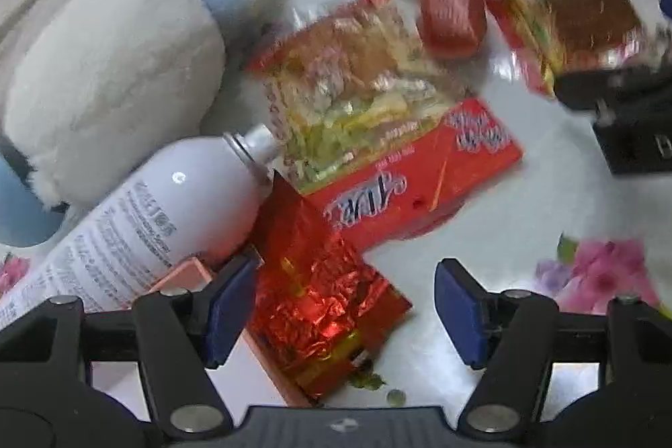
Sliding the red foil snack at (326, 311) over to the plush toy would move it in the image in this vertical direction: up.
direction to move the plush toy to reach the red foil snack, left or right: right
